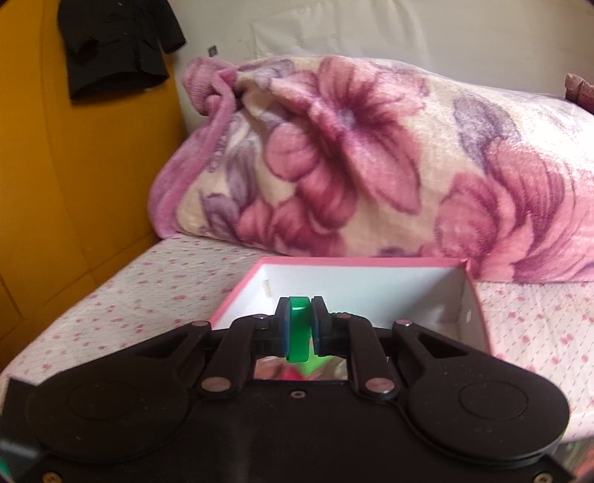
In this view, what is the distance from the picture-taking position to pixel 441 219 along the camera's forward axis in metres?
0.375

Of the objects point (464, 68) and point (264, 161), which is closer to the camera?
point (264, 161)

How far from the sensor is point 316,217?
51.1 cm

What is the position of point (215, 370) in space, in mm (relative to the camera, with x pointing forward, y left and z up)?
(60, 20, -32)

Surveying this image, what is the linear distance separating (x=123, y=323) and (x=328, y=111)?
570 millimetres

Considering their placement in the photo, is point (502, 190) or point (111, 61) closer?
point (502, 190)

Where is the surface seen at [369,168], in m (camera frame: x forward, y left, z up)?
(0.425, -0.115, 0.117)

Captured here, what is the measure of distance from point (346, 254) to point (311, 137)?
23.0cm

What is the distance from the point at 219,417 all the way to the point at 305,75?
61.3 centimetres

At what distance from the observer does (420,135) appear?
0.388 meters

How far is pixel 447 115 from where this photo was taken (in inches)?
15.56

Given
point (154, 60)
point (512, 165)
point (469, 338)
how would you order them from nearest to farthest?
1. point (469, 338)
2. point (512, 165)
3. point (154, 60)

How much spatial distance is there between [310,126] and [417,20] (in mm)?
800

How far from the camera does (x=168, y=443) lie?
38mm

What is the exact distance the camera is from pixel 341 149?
446mm

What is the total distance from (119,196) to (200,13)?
3.507 feet

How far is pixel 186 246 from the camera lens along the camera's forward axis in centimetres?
72.6

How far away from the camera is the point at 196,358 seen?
0.231ft

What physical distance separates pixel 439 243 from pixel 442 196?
7.4cm

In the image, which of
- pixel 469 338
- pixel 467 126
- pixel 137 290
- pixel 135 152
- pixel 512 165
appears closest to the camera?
pixel 469 338

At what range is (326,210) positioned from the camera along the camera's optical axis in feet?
1.626

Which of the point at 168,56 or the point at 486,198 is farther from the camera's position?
the point at 168,56

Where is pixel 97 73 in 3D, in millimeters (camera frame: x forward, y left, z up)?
(691, 763, 636)
